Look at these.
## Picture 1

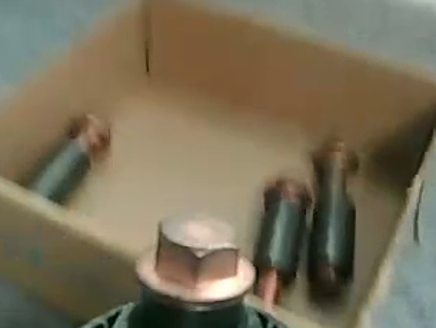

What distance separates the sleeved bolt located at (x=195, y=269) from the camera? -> about 10.6 centimeters
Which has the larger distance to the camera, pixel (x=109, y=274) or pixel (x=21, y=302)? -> pixel (x=21, y=302)
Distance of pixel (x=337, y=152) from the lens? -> about 29.5 centimeters
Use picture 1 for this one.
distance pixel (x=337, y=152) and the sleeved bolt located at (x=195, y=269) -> about 19.9 centimeters
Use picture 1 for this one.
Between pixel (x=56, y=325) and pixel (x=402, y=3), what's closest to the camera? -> pixel (x=56, y=325)
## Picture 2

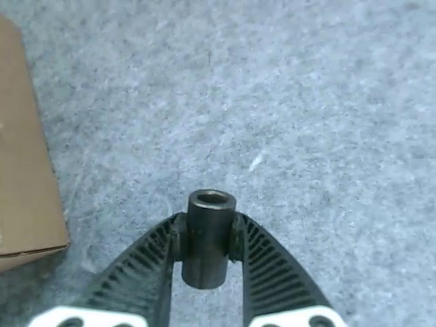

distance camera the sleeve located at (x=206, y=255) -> about 11.7 centimeters
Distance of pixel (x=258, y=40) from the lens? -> about 18.0 centimeters
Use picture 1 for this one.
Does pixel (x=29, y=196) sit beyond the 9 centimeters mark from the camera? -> yes
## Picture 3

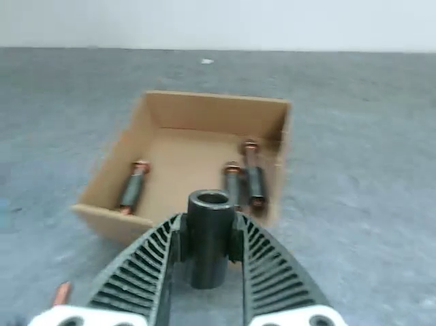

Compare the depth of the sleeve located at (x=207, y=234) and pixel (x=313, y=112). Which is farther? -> pixel (x=313, y=112)
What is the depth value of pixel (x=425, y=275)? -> about 22.8 centimeters
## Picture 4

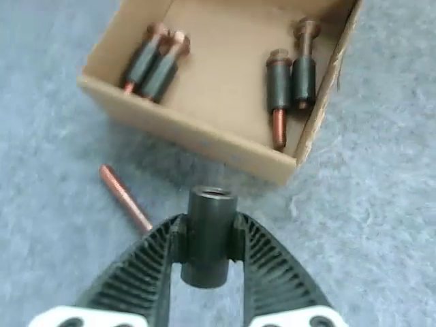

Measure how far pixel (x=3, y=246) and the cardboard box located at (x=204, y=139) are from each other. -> about 17.0 centimeters
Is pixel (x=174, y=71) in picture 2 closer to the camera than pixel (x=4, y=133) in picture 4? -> yes
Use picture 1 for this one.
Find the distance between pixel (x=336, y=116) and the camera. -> about 31.3 centimeters
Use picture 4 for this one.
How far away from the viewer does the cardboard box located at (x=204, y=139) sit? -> about 19.9 centimeters
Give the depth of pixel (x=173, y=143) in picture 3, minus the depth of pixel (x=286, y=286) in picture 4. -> 26.2 centimeters
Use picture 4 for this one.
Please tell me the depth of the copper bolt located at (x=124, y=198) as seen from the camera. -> about 22.4 centimeters
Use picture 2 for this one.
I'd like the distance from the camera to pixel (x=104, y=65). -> about 19.3 centimeters
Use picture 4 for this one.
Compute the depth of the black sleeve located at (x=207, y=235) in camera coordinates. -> about 11.6 centimeters
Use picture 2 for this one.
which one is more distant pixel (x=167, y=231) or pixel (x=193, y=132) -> pixel (x=193, y=132)
